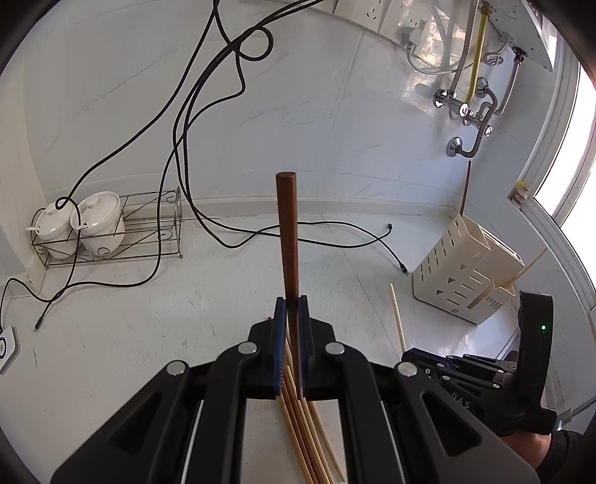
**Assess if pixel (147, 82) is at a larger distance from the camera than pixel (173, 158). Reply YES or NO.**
NO.

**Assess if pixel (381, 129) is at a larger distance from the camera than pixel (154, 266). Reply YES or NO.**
YES.

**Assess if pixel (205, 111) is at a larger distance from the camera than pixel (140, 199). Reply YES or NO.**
NO.

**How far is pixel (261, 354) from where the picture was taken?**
3.1 inches.

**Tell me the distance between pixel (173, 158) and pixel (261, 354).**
14.2 inches.

